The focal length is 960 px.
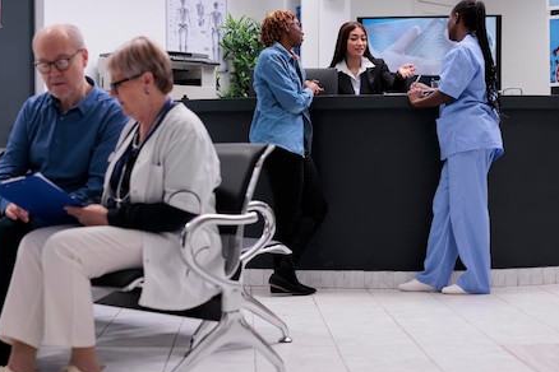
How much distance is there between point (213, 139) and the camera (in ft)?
18.2

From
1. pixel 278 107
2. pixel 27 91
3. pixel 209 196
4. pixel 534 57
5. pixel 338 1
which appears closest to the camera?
pixel 209 196

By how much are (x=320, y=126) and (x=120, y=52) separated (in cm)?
255

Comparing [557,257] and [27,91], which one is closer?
[557,257]

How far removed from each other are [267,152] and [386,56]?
669cm

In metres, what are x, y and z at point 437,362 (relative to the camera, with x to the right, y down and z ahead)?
(0.55, 0.62, 3.41)

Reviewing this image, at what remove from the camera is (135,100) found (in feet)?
9.51

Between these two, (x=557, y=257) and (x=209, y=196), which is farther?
(x=557, y=257)

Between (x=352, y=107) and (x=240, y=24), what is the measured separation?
3.81 metres

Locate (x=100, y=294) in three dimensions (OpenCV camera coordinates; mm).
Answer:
(-546, 332, 2910)

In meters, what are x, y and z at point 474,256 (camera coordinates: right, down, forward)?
(1.02, 0.37, 5.10)

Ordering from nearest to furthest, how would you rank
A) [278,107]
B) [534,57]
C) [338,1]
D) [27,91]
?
1. [278,107]
2. [27,91]
3. [338,1]
4. [534,57]

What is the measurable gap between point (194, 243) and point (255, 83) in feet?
7.42

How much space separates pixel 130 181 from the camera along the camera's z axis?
2.90 meters

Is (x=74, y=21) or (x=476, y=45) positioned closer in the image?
(x=476, y=45)

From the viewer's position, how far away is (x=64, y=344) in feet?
8.92

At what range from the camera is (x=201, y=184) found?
286 centimetres

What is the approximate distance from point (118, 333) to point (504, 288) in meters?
2.36

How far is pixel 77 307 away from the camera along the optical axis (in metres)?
2.72

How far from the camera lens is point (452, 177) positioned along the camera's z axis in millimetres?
5086

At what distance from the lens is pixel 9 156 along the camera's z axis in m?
3.30

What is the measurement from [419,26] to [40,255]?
295 inches

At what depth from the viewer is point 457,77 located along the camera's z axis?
499 cm
